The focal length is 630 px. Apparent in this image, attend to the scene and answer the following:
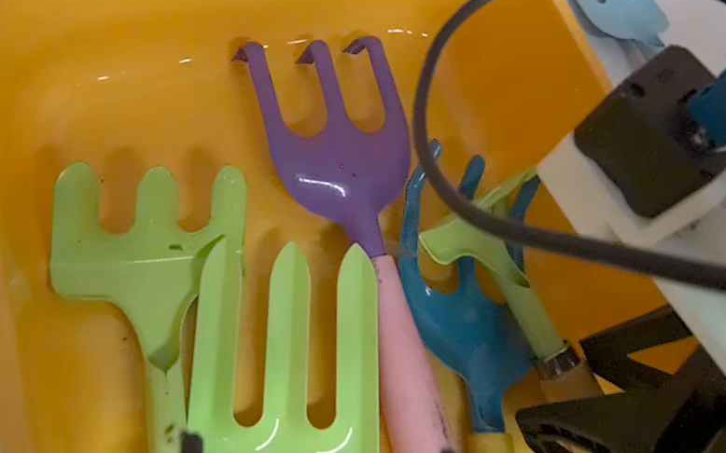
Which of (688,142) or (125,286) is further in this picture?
(125,286)

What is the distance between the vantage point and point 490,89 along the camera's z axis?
0.327 metres

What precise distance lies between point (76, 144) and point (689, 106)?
8.54 inches

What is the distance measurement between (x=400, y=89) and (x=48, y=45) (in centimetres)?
16.7

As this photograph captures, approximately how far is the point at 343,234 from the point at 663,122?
5.75 inches

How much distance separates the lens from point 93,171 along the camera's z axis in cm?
23.9

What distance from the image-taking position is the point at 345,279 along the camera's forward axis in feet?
0.865

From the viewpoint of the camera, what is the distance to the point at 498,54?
0.319m

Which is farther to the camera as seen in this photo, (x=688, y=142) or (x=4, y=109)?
(x=4, y=109)

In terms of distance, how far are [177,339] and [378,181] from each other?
0.106 metres

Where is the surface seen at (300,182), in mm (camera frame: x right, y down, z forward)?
(-28, -19, 266)

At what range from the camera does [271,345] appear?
25.0 centimetres

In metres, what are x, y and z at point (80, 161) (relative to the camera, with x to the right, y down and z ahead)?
(-0.110, -0.024, 0.233)

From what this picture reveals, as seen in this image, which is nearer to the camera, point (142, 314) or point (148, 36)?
point (142, 314)

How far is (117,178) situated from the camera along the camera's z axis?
0.818 ft

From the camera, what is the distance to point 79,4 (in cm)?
22.4

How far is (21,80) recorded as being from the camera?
229mm
